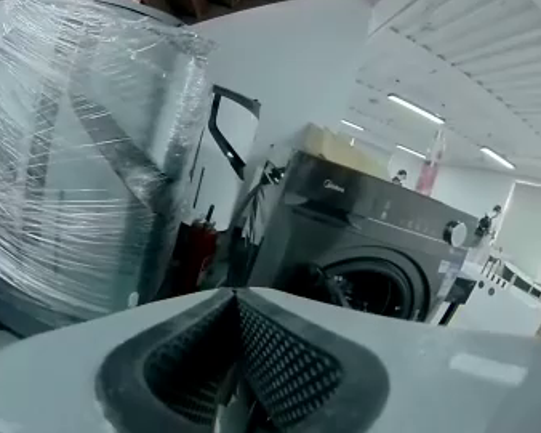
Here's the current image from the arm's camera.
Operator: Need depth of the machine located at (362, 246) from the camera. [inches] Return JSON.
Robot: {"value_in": 22.4}
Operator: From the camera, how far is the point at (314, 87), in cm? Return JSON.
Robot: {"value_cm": 176.7}
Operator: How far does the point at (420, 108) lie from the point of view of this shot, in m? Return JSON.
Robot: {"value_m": 3.585}
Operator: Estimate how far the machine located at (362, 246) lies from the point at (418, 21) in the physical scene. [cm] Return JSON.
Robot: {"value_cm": 277.5}
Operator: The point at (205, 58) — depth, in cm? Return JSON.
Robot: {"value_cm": 52.5}
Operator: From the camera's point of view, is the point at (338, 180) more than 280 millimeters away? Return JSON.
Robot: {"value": true}
